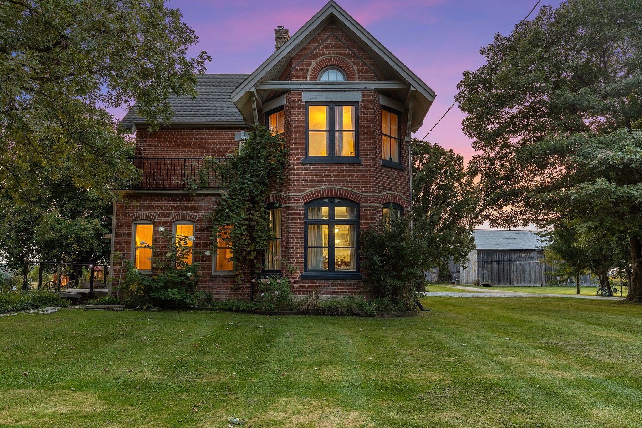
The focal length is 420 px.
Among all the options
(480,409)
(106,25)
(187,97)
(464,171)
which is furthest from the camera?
(464,171)

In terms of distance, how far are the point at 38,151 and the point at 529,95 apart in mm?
17727

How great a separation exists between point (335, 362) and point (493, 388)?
7.81 ft

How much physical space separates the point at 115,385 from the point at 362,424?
11.1 feet

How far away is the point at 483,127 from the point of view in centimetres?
1923

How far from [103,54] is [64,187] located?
48.2 feet

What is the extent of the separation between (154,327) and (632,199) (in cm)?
1521

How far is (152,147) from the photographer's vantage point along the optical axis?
53.0 ft

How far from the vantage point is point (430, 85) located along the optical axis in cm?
1338

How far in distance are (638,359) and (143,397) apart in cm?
782

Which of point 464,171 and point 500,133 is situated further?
point 464,171

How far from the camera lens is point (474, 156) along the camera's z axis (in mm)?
20391

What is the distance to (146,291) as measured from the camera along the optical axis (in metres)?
12.6

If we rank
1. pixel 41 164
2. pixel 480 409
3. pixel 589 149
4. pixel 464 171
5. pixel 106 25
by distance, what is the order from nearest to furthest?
pixel 480 409, pixel 106 25, pixel 41 164, pixel 589 149, pixel 464 171

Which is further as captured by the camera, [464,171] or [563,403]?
[464,171]

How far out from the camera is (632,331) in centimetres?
991

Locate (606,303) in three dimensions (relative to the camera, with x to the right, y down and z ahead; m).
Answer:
(12.57, 3.94, 18.34)

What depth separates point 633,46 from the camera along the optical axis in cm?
1524

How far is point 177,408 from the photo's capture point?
480cm

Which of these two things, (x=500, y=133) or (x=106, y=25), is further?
(x=500, y=133)

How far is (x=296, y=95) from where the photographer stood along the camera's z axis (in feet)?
43.0

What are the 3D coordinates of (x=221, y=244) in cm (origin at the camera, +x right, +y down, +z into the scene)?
(-338, 104, 1414)

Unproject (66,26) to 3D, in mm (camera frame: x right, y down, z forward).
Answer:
(-5478, -4036, 8945)
